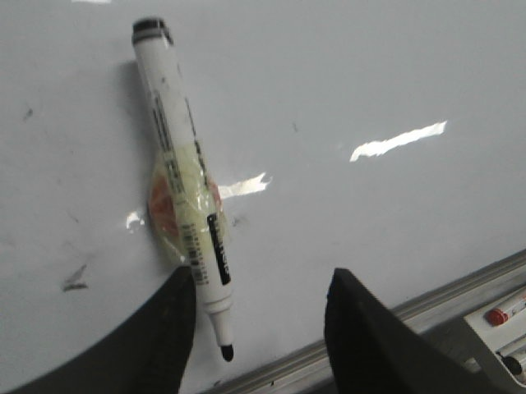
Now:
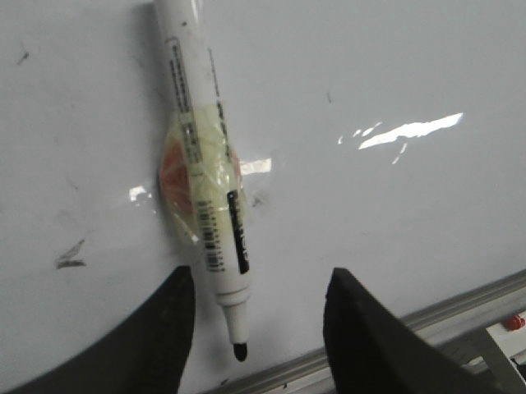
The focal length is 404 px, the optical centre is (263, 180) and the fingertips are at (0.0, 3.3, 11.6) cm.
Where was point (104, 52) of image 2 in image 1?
[97, 104]
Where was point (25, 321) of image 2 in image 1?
[37, 339]
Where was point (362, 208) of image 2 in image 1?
[334, 219]
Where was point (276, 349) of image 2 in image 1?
[262, 351]
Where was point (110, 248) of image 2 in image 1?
[109, 271]
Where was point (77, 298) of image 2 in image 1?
[82, 316]
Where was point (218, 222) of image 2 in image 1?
[201, 242]
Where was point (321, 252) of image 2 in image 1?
[300, 261]
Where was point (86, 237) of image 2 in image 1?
[87, 262]
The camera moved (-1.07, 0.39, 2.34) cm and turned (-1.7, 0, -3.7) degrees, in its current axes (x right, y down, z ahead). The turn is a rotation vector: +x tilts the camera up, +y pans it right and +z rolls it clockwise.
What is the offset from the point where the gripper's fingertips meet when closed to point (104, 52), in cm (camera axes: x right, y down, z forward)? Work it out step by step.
Match in image 1: (97, 104)
Lens distortion: small
With the camera's turn undone = (97, 104) rotated by (1.7, 0, 3.7) degrees = (102, 81)
Disparity in y = 81 - 52 = 29 px
Pixels from centre = 81 - 180 = -99 px
Depth = (focal length * move down - pixels from centre * move ahead) / disparity = (404 * 0.39 - (-99) * 2.34) / 29 = (157.56 - (-231.66)) / 29 = 389.22 / 29 = 13.4 cm
Right of the camera = (x - centre x) * depth / focal length = (104 - 263) * 13.4 / 404 = -5.3 cm
Down from the camera = (y - centre y) * depth / focal length = (52 - 180) * 13.4 / 404 = -4.2 cm
From the fingertips = (right, down, depth) - fingertips = (-5.3, -4.2, 13.4) - (0.0, 3.3, 11.6) = (-5.3, -7.5, 1.8) cm
Between the fingers? no
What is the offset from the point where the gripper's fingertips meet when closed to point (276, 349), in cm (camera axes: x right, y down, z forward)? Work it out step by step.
Match in image 1: (262, 351)
Lens distortion: small
With the camera's turn undone = (262, 351) rotated by (1.7, 0, 3.7) degrees = (251, 337)
Disparity in x = 251 - 276 = -25 px
Pixels from centre = 251 - 263 = -12 px
Depth = (focal length * move right - pixels from centre * move ahead) / disparity = (404 * (-1.07) - (-12) * 2.34) / (-25) = (-432.28 - (-28.08)) / (-25) = -404.2 / (-25) = 16.2 cm
Right of the camera = (x - centre x) * depth / focal length = (276 - 263) * 16.2 / 404 = 0.5 cm
Down from the camera = (y - centre y) * depth / focal length = (349 - 180) * 16.2 / 404 = 6.8 cm
From the fingertips = (right, down, depth) - fingertips = (0.5, 6.8, 16.2) - (0.0, 3.3, 11.6) = (0.5, 3.5, 4.6) cm
Between the fingers? no
